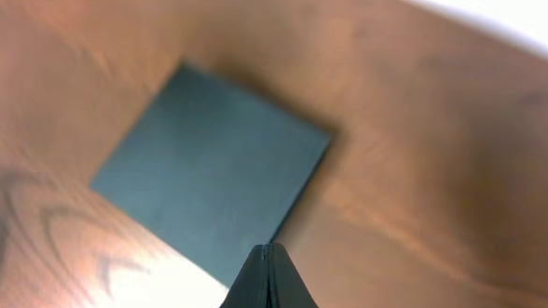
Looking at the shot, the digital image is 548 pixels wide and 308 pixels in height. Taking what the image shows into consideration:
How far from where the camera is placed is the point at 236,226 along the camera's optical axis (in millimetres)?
293

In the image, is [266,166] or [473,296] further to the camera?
[473,296]

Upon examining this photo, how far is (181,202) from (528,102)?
17.64 inches

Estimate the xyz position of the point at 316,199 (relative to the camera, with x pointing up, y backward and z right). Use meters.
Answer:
(-0.057, -0.379, 0.053)

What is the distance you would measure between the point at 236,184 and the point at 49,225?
0.282 m

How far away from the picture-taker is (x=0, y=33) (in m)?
0.485

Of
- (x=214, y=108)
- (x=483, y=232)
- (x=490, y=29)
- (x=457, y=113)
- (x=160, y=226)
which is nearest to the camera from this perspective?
(x=160, y=226)

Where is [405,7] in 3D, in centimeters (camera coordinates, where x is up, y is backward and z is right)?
(21.4, -44.7, 19.3)

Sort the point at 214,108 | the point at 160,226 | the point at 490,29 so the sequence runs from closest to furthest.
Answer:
the point at 160,226, the point at 214,108, the point at 490,29

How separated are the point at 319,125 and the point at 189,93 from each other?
0.172 meters

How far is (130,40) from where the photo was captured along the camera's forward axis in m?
0.464

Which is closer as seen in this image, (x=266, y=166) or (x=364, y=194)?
(x=266, y=166)

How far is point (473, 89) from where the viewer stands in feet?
1.331

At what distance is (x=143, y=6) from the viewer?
480mm

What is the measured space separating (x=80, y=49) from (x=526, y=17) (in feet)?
2.103

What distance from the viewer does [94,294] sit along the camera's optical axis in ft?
1.190

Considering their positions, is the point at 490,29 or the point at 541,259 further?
the point at 490,29

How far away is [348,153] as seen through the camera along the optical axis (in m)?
0.393

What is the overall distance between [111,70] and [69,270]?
0.286 meters

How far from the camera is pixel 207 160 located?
1.025 ft

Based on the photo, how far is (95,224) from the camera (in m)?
0.387

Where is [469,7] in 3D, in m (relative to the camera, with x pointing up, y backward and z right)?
(0.209, -0.437, 0.278)

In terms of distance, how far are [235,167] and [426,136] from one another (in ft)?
0.829
